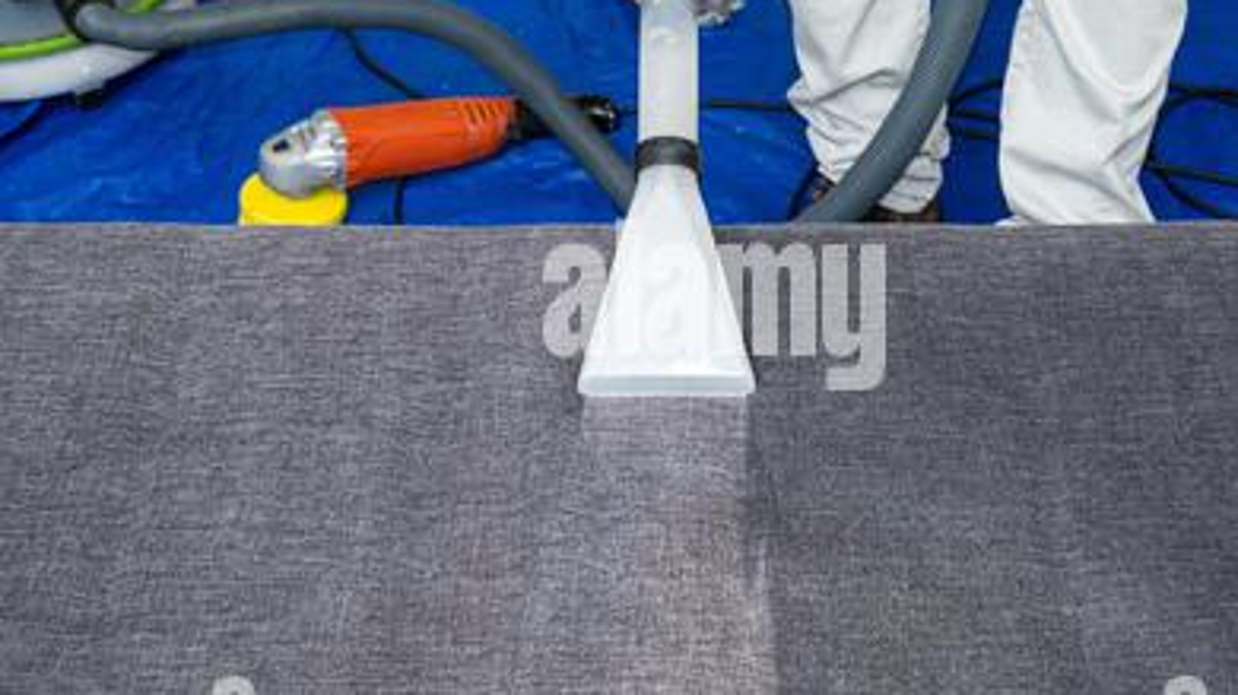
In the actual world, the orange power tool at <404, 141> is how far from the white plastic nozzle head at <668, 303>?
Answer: They're about 0.65 meters apart.
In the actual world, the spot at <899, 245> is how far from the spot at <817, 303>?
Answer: They're about 0.08 meters apart.
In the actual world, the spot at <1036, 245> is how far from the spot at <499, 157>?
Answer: They're about 0.75 meters apart.
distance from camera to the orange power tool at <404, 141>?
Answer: Looks like 2.20 meters.
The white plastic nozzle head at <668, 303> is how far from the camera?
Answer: That's 1.63 meters.
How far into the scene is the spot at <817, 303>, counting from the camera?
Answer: It's about 1.70 meters away.
